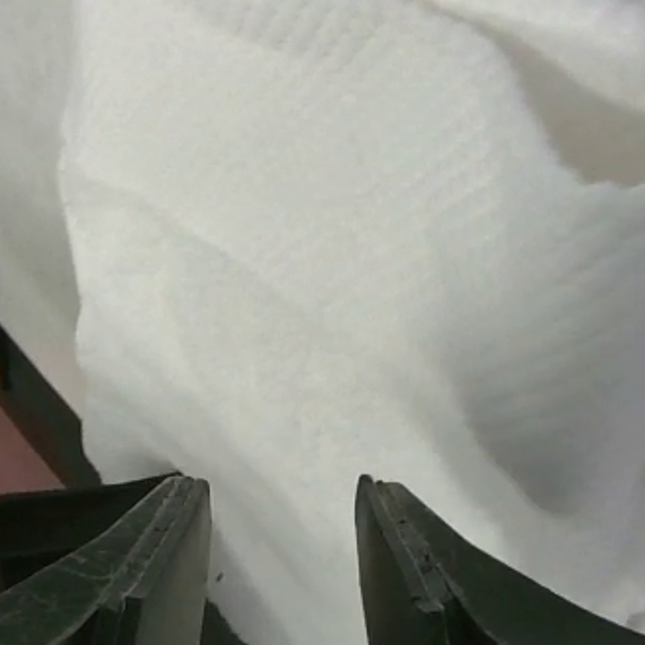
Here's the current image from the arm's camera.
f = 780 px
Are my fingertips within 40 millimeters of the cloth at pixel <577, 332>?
no
